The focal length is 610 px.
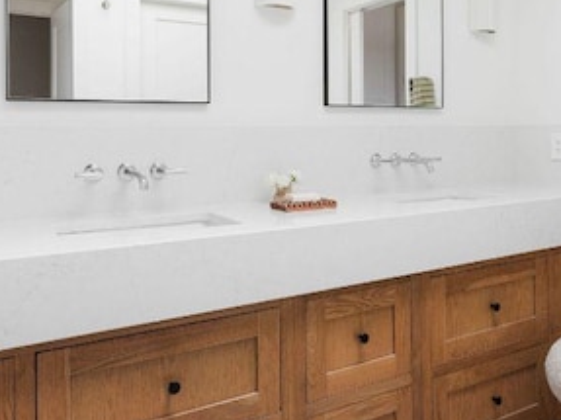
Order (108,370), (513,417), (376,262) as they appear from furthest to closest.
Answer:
1. (513,417)
2. (376,262)
3. (108,370)

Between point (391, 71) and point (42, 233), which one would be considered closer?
point (42, 233)

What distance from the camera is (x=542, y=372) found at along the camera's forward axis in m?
2.16

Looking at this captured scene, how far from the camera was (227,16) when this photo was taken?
2030mm

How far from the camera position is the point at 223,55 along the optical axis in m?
2.04

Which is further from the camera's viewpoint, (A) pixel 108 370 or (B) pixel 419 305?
(B) pixel 419 305

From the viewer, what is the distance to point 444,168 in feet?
8.39

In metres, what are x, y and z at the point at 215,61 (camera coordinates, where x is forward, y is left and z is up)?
(2.03, 0.22, 0.51)

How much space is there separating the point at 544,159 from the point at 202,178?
1555 mm

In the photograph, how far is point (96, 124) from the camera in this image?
6.12 feet

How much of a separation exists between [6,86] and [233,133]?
700 millimetres

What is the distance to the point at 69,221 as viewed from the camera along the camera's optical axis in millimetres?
1783

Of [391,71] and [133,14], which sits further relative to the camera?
[391,71]

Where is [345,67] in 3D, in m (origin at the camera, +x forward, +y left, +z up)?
(2.26, -0.25, 0.55)

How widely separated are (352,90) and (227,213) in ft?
2.50

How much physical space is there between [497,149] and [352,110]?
82cm

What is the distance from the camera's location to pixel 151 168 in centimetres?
192

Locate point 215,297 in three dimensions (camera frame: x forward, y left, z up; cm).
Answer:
(146, 15, -20)

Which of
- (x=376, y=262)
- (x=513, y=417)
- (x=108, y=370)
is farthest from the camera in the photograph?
(x=513, y=417)

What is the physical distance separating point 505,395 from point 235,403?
102cm

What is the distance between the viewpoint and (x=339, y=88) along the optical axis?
226 centimetres

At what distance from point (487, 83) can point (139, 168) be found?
5.35 ft

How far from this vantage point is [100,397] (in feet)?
4.58
